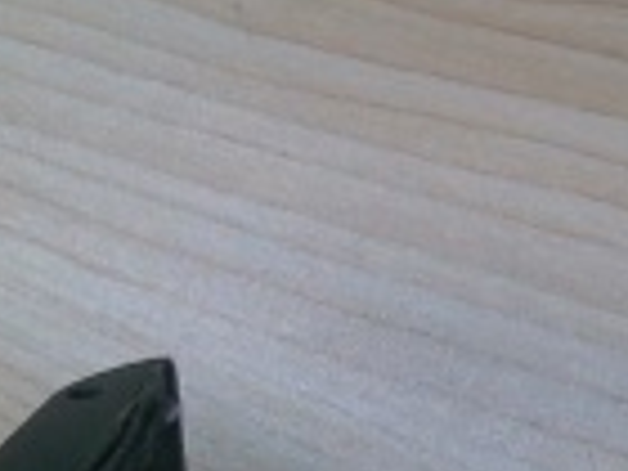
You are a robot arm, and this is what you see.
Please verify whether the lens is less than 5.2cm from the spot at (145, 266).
no
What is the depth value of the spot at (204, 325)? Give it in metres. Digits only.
0.123
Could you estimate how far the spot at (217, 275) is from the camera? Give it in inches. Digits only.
5.0
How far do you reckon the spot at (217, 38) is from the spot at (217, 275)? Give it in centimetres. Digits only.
4.2
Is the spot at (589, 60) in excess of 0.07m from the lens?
yes
